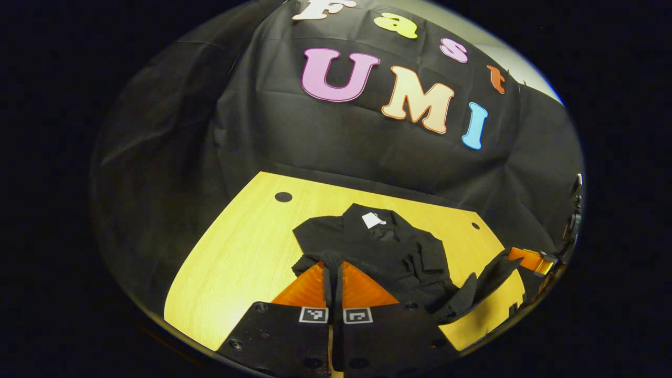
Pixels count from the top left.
Where along the depth axis is the black garment at 383,247, counting from the camera? Answer in a sentence.
=> The depth is 33.6 centimeters.
What depth would a depth sensor at the camera report for the spot at 222,121? Answer in a sentence.
=> It's roughly 56.7 centimeters from the lens.
how far apart the black garment at 383,247 and the pale wood tabletop at 247,247
Tell me briefly.
=> approx 28.8 centimeters
Judging by depth only, is the spot at 371,189 nearer to the viewer than the pale wood tabletop at 247,247?
=> no
